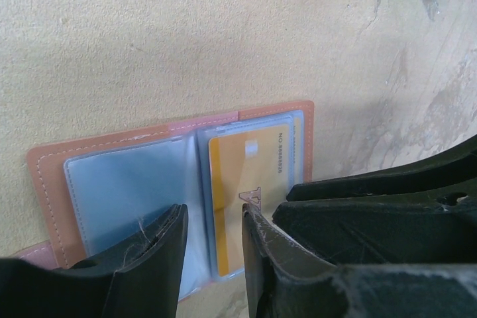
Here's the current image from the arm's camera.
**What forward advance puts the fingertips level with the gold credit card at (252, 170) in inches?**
1.0 inches.

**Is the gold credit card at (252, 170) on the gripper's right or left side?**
From what I can see, right.

